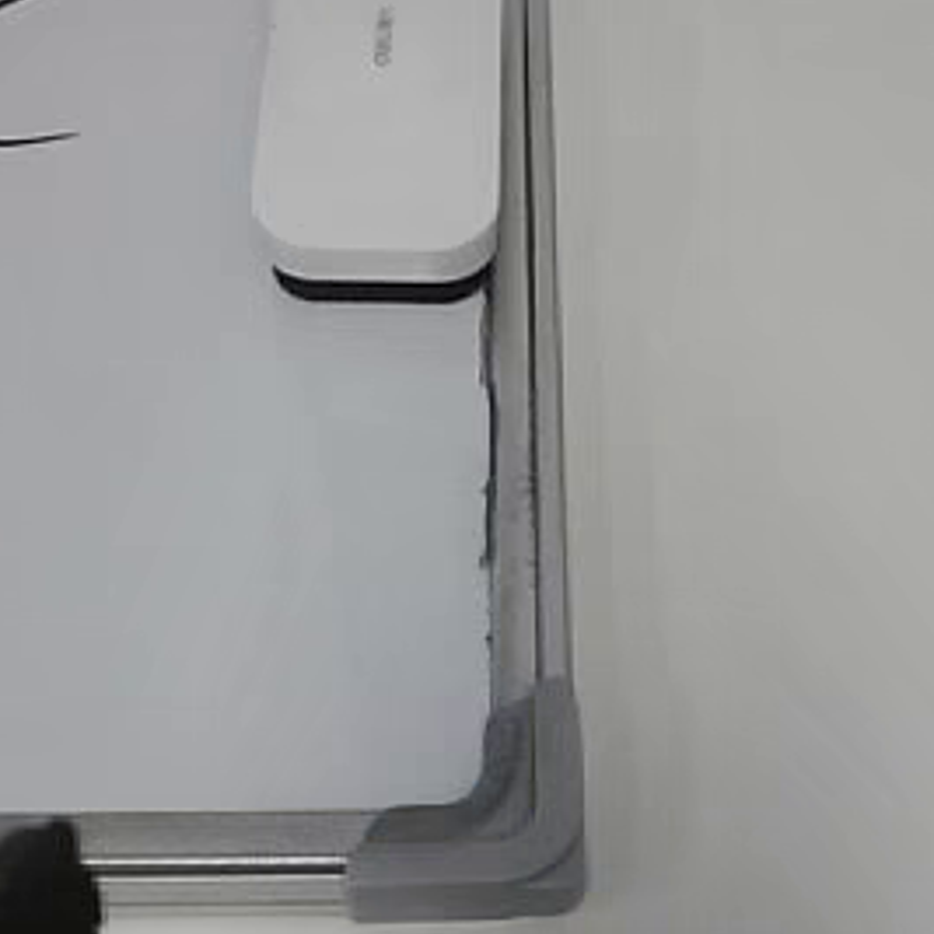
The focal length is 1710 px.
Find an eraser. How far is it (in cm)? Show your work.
Location: (379, 96)
Edges: (262, 103), (503, 111)
Apparent size = sqrt((503 - 262)**2 + (111 - 103)**2) = 241 px
Physical size ~ 6.1 cm
Distance = focal length * physical size / apparent size = 1710 * 6.1 / 241 = 43.3 cm
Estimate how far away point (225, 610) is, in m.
0.38
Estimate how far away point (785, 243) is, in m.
0.46
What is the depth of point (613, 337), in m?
0.44
